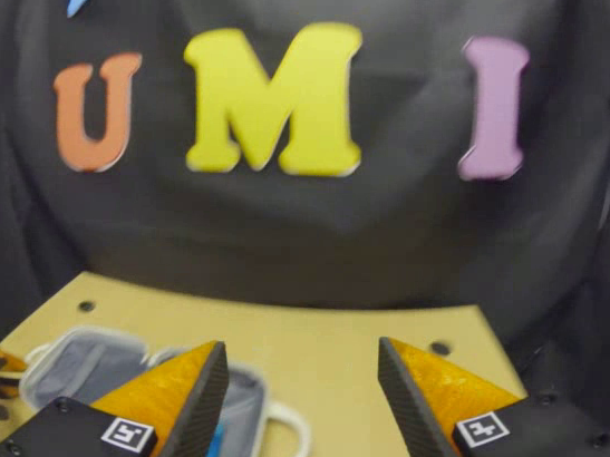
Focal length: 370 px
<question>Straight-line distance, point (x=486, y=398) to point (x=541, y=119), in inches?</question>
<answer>30.0</answer>
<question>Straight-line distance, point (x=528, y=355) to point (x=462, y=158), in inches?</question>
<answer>29.0</answer>
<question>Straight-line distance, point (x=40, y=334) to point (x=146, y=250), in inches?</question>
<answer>14.2</answer>
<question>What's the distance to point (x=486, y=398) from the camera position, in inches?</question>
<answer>3.8</answer>
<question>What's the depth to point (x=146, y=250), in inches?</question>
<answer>32.7</answer>
